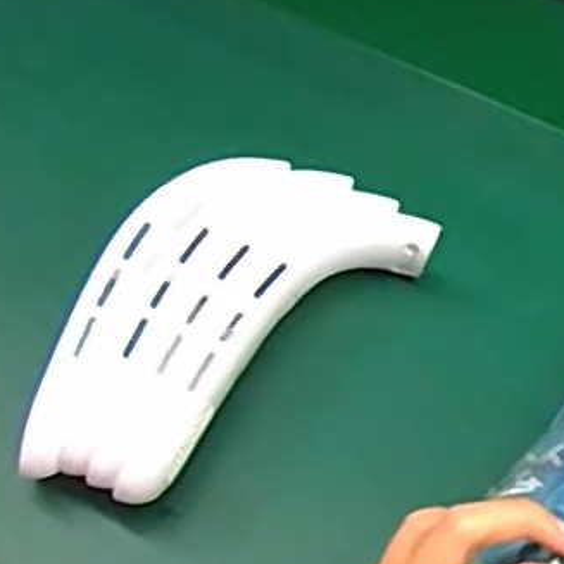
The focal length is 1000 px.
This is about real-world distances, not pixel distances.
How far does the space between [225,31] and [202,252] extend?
194mm

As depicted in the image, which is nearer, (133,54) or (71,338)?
(71,338)

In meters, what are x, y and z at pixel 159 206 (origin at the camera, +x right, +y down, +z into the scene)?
(-0.061, -0.038, 0.499)

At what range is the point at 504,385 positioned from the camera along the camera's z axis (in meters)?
0.545

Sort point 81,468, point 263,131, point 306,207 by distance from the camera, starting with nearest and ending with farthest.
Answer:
point 81,468
point 306,207
point 263,131

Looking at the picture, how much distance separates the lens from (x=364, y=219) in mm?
502

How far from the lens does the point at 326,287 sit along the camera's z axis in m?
0.522

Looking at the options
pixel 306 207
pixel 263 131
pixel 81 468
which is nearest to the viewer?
pixel 81 468

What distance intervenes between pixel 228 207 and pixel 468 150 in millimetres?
174

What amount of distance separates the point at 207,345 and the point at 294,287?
59 mm

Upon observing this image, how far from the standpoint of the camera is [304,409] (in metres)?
0.528

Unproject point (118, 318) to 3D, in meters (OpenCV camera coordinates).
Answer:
(-0.075, 0.016, 0.461)

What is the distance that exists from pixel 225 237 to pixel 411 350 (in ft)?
0.389

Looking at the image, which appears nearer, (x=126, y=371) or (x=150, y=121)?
(x=126, y=371)

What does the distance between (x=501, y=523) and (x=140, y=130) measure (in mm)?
350

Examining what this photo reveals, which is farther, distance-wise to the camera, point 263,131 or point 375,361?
point 263,131

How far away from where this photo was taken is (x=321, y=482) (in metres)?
0.537

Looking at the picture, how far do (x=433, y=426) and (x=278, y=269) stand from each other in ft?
0.427

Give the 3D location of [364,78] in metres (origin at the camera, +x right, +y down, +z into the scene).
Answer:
(0.051, -0.126, 0.614)

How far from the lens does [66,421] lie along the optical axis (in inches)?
17.24

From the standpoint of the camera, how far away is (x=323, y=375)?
20.77 inches

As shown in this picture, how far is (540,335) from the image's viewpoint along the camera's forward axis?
55.0 centimetres

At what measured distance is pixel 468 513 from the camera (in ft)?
1.136
